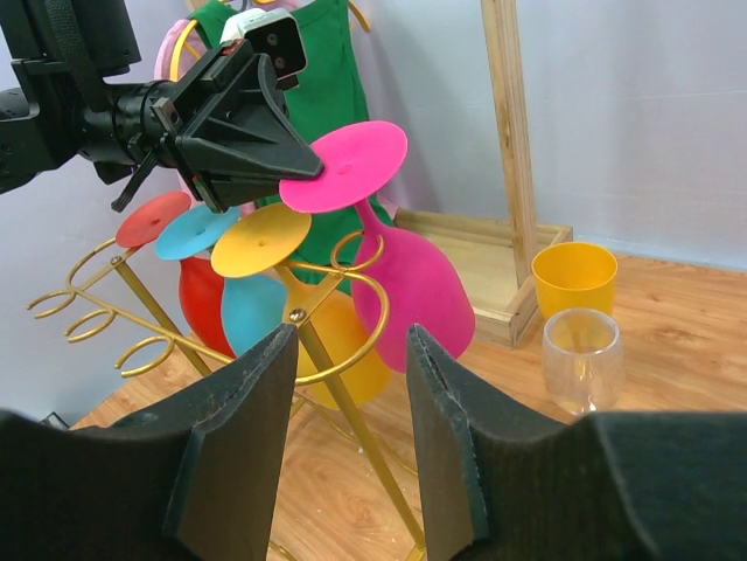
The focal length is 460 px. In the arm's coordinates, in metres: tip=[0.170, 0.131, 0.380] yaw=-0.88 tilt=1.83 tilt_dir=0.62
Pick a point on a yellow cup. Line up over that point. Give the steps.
Yellow cup: at (574, 278)
Spot straight below the gripper: below the image
Gap right in the image ~ 0.179 m
Gap up in the image ~ 0.310 m
Image right, in the arm's axes = (cos(yaw), sin(yaw)) = (cos(-0.88), sin(-0.88)) = (0.637, -0.771)
Image up, in the arm's axes = (-sin(yaw), cos(yaw)) = (0.771, 0.637)
Move = gap right * image right + gap up * image up = 0.179 * (0.637, -0.771) + 0.310 * (0.771, 0.637) = (0.353, 0.059) m
Goal = tip + move = (0.170, 0.131) + (0.353, 0.059) = (0.523, 0.190) m
Length of the move = sqrt(0.353**2 + 0.059**2) = 0.358 m
Already lined up (within 0.02 m)? 0.358 >= 0.02, so no
